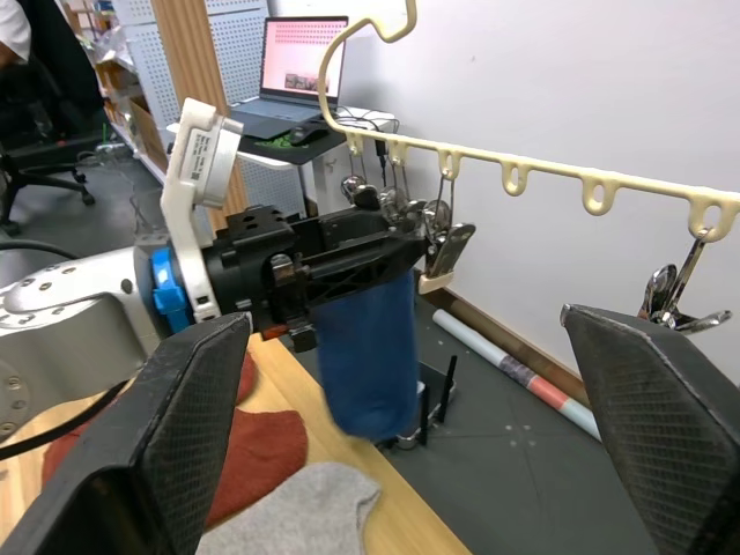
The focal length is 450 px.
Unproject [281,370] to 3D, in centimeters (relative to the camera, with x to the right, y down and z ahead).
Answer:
(-8.8, 9.5, 44.5)

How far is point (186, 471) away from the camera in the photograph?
0.225 feet

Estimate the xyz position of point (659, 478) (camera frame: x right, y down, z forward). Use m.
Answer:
(0.046, 0.032, 0.071)

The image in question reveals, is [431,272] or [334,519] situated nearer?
[431,272]

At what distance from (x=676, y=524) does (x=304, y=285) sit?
6.00 inches

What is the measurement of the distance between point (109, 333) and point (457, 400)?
3.643 ft

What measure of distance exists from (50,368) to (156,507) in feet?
0.520

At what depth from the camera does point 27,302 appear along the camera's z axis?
18.5 centimetres

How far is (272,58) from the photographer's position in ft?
4.324

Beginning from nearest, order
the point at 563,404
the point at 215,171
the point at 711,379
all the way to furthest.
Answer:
the point at 711,379 → the point at 215,171 → the point at 563,404

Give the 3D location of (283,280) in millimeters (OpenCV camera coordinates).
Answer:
(-37, 3, 192)

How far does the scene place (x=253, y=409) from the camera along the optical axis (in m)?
0.404

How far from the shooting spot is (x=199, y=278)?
19.0 cm

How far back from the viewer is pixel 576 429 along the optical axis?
3.646 feet

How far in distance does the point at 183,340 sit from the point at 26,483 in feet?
1.297

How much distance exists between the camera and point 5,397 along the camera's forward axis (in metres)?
0.181

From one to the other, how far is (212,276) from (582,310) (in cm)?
14.7

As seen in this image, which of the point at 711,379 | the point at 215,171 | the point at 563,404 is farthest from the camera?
the point at 563,404

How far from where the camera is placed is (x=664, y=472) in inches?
2.74

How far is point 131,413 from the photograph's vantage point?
0.063m

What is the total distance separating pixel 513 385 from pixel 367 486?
98.4cm

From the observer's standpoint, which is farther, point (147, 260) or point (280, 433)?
point (280, 433)

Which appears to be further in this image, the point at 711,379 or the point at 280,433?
the point at 280,433
